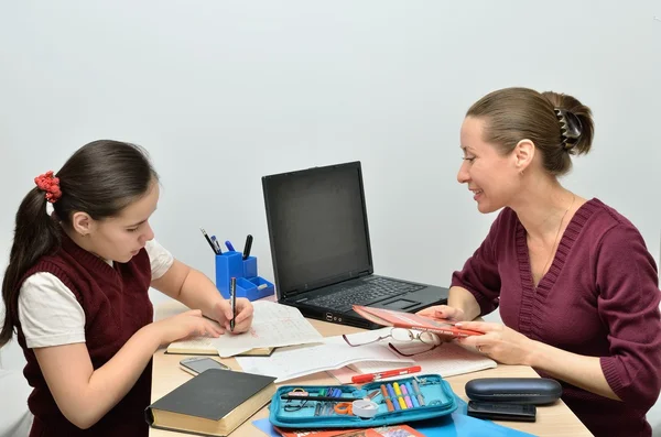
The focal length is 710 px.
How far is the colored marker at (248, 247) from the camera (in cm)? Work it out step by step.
Edges: (250, 234), (245, 259)
Physical span across the view ≈ 7.2 cm
Span in pixels = sqrt((250 - 245)^2 + (259 - 234)^2) = 25 px
Depth = focal length * physical span / span in pixels = 710 * 7.2 / 25 = 204.5 cm
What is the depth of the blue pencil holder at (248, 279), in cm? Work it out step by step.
Edges: (215, 283), (273, 283)
Physical span across the view ≈ 15.8 cm
Span in pixels = 273 - 215 = 58 px
Depth = focal length * physical span / span in pixels = 710 * 15.8 / 58 = 193.4 cm
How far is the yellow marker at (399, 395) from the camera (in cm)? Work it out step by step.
Edges: (393, 382), (404, 409)
Physical span across the view ≈ 4.8 cm
Span in pixels = sqrt((404 - 393)^2 + (409 - 382)^2) = 29 px
Depth = focal length * physical span / span in pixels = 710 * 4.8 / 29 = 117.5 cm
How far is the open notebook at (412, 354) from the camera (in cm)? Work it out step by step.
Edges: (329, 372), (496, 364)
Physical span across the view ≈ 32.2 cm
Span in pixels = sqrt((496 - 329)^2 + (372 - 364)^2) = 167 px
Depth = focal length * physical span / span in pixels = 710 * 32.2 / 167 = 136.9 cm
